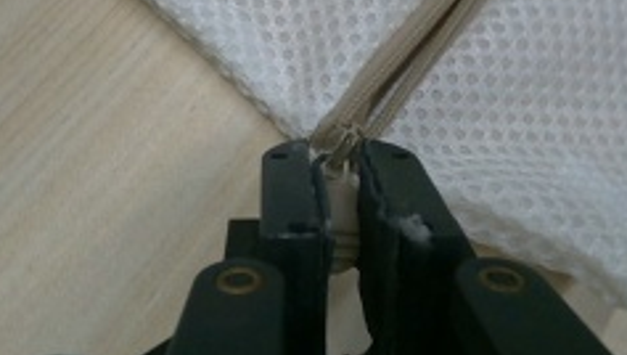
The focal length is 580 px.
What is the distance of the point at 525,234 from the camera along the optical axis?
136mm

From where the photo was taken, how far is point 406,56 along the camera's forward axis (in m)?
0.153

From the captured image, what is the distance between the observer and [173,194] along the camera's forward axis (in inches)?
5.90

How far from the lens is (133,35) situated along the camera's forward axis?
15.5 centimetres

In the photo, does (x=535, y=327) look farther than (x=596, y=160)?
No

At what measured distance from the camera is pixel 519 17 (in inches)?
6.15

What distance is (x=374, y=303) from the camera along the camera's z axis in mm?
91

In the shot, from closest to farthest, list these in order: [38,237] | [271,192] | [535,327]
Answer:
[535,327] < [271,192] < [38,237]

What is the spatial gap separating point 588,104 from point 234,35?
9.8 centimetres

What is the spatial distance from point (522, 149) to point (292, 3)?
2.86 inches

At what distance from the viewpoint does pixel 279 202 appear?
0.088 meters

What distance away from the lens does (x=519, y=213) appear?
0.133m

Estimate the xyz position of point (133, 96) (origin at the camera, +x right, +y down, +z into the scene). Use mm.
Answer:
(-49, -22, 152)

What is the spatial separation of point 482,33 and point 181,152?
8.7 centimetres

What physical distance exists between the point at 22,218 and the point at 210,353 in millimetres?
103

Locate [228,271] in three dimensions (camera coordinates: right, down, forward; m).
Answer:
(-0.011, 0.012, 0.075)

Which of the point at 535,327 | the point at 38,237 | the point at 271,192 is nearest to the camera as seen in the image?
the point at 535,327

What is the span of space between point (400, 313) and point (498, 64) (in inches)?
3.73

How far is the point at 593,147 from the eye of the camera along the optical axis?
6.09 inches

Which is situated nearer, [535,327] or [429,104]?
[535,327]

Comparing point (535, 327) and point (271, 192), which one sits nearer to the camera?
point (535, 327)

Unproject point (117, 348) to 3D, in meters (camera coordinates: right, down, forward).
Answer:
(-0.048, 0.042, 0.141)

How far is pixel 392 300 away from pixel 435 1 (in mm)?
102
